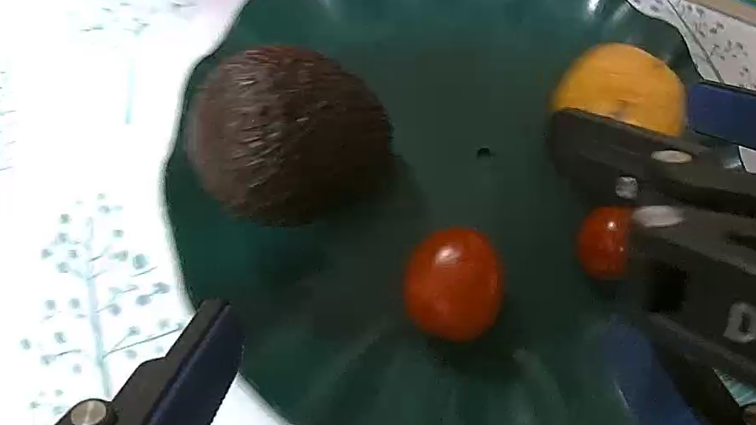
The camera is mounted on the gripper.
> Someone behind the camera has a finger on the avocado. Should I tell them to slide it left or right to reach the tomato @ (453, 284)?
Right.
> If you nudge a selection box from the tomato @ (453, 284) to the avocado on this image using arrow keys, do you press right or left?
Left.
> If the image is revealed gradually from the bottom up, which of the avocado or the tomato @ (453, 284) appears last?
The avocado.
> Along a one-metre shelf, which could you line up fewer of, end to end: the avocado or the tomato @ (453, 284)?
The avocado.
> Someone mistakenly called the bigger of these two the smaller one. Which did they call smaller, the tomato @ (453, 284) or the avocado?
The avocado.
